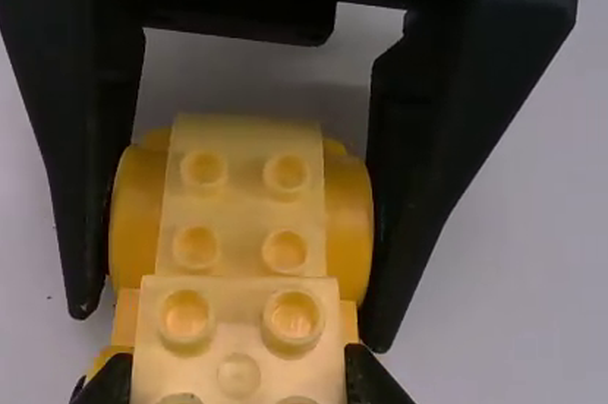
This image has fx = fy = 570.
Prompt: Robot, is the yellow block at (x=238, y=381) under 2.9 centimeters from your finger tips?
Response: yes

